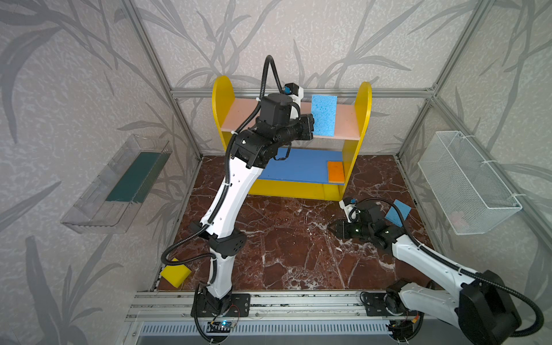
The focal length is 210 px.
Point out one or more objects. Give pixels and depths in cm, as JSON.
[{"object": "white wire mesh basket", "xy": [477, 199], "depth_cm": 62.6}]
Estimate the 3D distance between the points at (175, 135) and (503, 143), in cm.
131.8
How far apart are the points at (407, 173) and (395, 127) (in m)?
0.27
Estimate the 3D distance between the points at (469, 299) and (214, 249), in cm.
51.4
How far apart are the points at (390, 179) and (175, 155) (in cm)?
111.9
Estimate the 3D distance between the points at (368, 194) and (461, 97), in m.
0.55
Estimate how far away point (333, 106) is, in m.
0.64
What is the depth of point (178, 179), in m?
1.09
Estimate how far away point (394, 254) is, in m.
0.59
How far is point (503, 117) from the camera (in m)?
0.69
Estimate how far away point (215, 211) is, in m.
0.46
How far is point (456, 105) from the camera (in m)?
0.87
